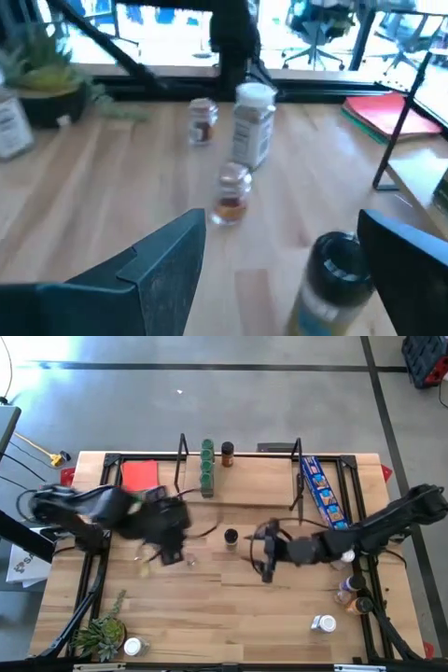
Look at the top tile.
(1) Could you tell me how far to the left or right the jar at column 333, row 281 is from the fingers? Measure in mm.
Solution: 34 mm right.
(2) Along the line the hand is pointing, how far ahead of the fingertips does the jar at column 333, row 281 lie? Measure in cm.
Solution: About 4.4 cm along the axis.
